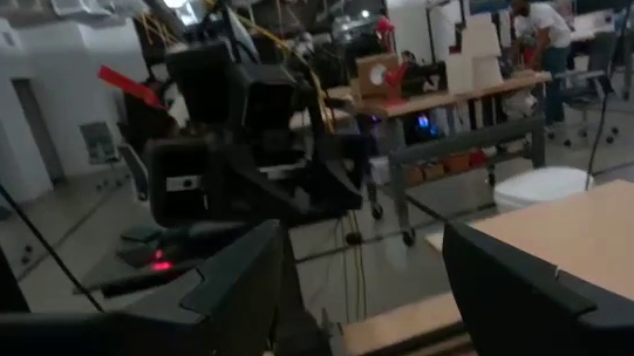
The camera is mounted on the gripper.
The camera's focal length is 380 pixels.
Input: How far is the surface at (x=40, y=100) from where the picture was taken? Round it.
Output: 5.3 metres.
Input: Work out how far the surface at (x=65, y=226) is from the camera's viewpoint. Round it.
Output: 4.2 metres.
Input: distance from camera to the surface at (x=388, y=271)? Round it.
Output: 2.6 metres.
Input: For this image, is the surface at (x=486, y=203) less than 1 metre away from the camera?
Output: Nope.
